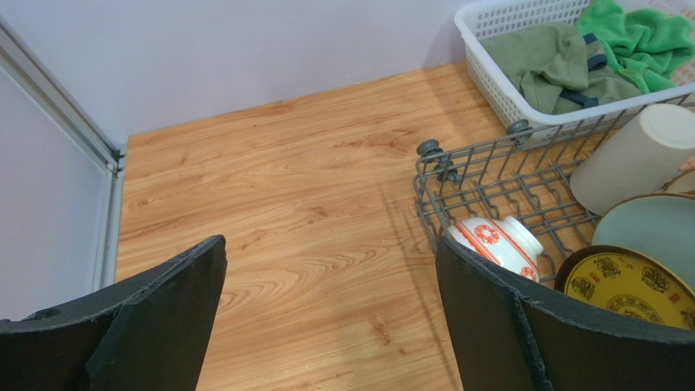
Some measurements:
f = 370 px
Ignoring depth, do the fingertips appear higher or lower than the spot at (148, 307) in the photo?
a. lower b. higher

b.

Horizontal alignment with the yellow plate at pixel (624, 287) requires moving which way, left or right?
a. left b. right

b.

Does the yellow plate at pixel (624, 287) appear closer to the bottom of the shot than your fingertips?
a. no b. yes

b.

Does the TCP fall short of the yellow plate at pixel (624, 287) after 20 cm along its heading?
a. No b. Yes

a.

